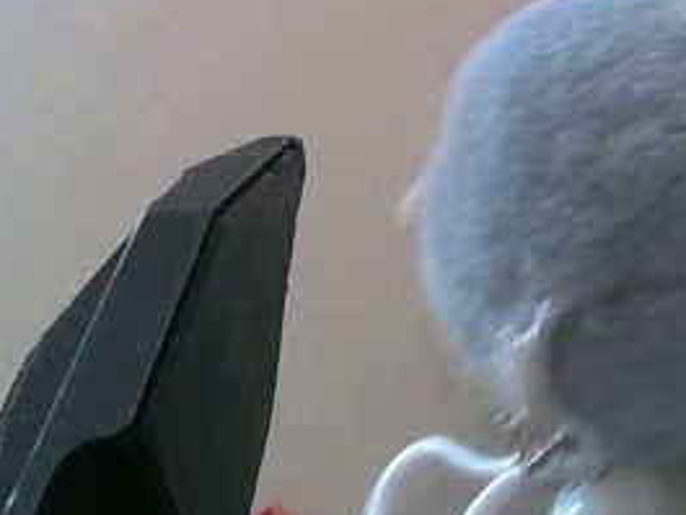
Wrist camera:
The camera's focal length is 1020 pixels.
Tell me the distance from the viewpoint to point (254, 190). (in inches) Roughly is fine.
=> 4
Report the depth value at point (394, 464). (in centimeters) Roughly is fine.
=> 20
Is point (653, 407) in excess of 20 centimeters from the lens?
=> No
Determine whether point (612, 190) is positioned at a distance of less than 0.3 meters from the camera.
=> Yes
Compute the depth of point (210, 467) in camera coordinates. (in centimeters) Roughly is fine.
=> 9
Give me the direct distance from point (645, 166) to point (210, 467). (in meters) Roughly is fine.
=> 0.07
